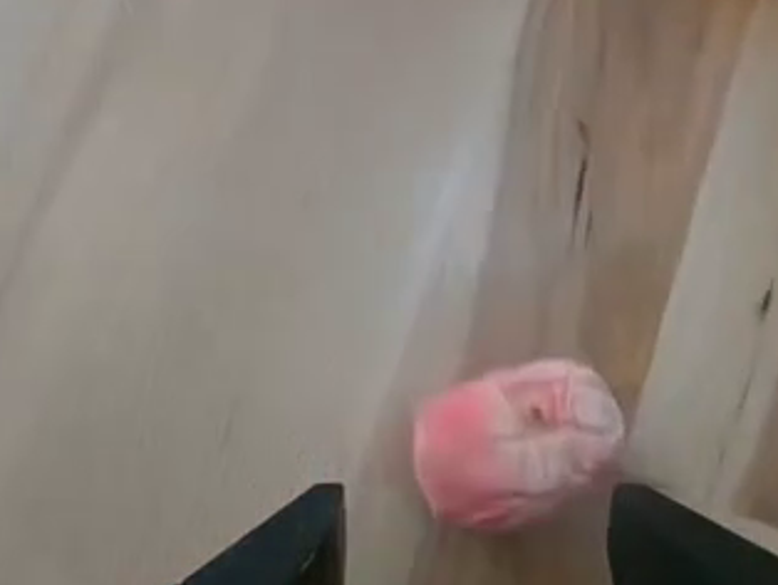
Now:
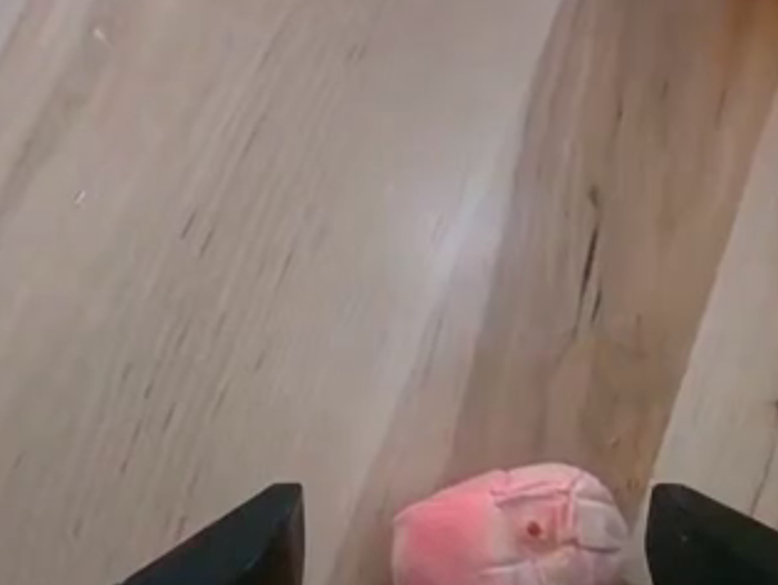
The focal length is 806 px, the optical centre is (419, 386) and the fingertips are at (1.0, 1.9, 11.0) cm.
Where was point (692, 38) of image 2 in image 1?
out of view
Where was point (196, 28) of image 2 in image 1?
[213, 10]
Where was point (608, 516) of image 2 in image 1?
[603, 402]
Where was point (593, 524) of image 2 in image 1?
[590, 407]
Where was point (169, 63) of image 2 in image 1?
[190, 40]
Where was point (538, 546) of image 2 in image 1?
[542, 427]
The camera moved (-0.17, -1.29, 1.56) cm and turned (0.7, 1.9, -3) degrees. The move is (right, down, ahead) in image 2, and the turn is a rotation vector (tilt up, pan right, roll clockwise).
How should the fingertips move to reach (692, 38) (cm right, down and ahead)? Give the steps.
Match in image 1: out of view, so can't triangulate
Depth by eye ≈ 14.7 cm
Right of the camera = (x − centre x) × depth / focal length = (692 − 419) × 14.7 / 806 = 5.0 cm
Down from the camera = (y − centre y) × depth / focal length = (38 − 386) × 14.7 / 806 = -6.3 cm
From the fingertips = (right, down, depth) − fingertips = (5.0, -6.3, 14.7) − (1.0, 1.9, 11.0) = (4.0, -8.2, 3.7) cm
Is that point where the fingertips would close? no
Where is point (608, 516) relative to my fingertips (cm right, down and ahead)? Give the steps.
Match in image 1: (603, 402)
Lens distortion: small
With the camera's turn undone = (603, 402) rotated by (-0.7, -1.9, 3) degrees = (574, 421)
Shift in y = 421 − 516 = -95 px
Pixels from centre = 421 − 386 = 35 px
Depth = (focal length × move down − pixels from centre × move ahead) / shift = (806 × (-1.29) − 35 × 1.56) / (-95) = (-1039.74 − 54.6) / (-95) = -1094.34 / (-95) = 11.5 cm
Right of the camera = (x − centre x) × depth / focal length = (608 − 419) × 11.5 / 806 = 2.7 cm
Down from the camera = (y − centre y) × depth / focal length = (516 − 386) × 11.5 / 806 = 1.9 cm
From the fingertips = (right, down, depth) − fingertips = (2.7, 1.9, 11.5) − (1.0, 1.9, 11.0) = (1.7, 0.0, 0.5) cm
Is that point where the fingertips would close? maybe
